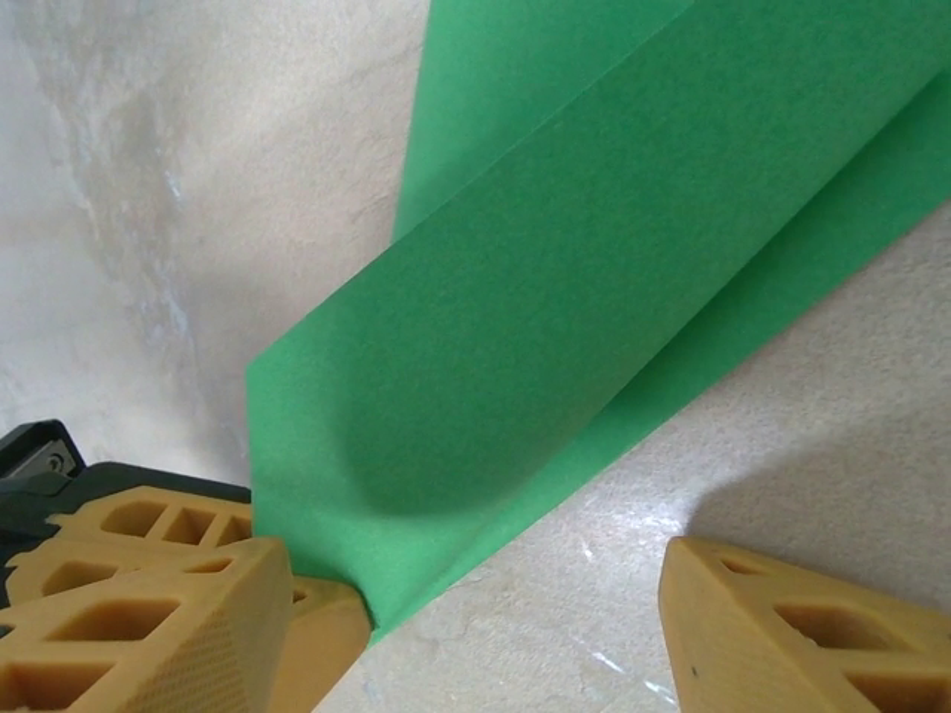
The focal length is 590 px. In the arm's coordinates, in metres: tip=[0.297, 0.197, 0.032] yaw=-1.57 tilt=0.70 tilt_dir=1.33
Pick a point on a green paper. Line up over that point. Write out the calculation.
Green paper: at (421, 412)
Where the gripper would land: (531, 521)
Gap right in the image ≈ -0.009 m
Gap up in the image ≈ 0.025 m
Image right, in the arm's axes = (cos(yaw), sin(yaw)) = (cos(-1.57), sin(-1.57)) = (0.001, -1.000)
Image up, in the arm's axes = (-sin(yaw), cos(yaw)) = (1.000, 0.001)
Move = gap right × image right + gap up × image up = -0.009 × (0.001, -1.000) + 0.025 × (1.000, 0.001) = (0.025, 0.009) m
Target = tip + move = (0.297, 0.197) + (0.025, 0.009) = (0.322, 0.206) m
Distance to move = √(0.025² + 0.009²) = 0.027 m
Lined up to begin with (within 0.02 m)? 0.027 ≥ 0.02, so no
